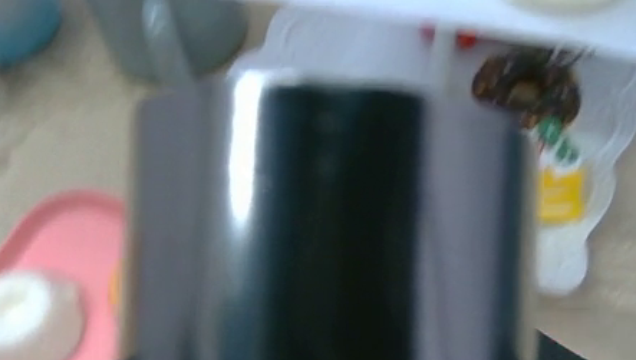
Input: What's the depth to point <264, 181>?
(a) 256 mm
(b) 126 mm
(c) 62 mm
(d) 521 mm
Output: c
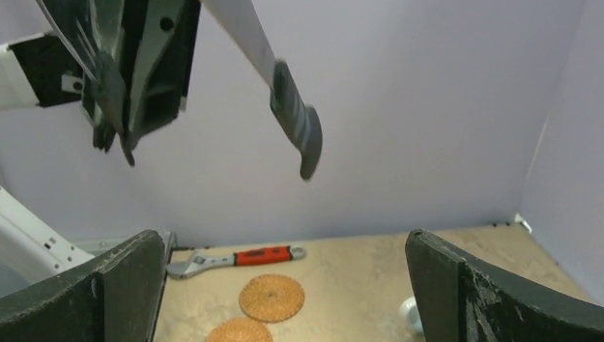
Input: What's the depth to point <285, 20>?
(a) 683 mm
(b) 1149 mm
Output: a
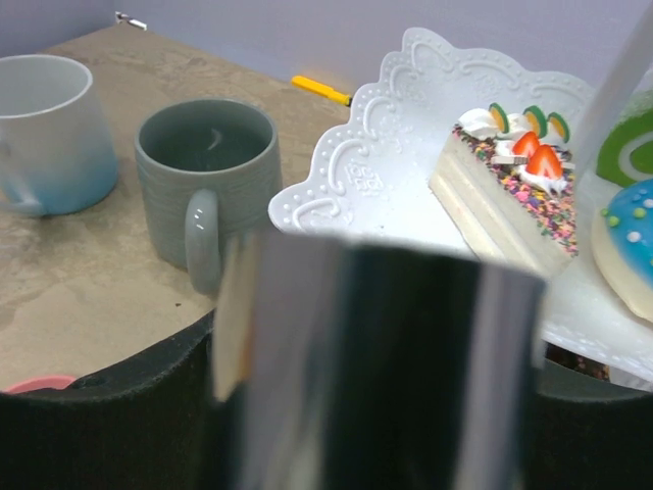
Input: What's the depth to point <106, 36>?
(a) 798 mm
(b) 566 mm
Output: b
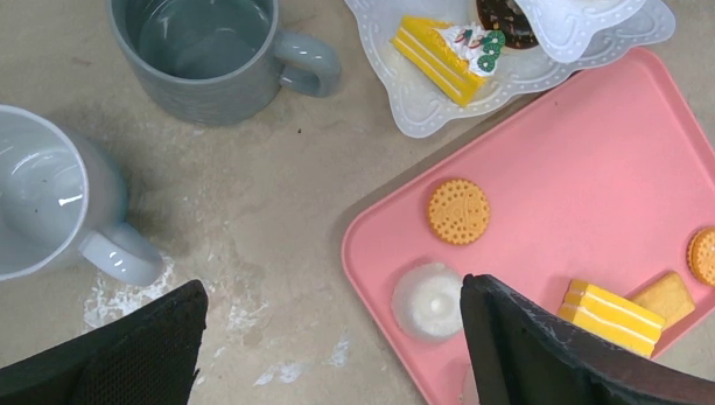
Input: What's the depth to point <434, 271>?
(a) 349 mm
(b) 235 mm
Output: a
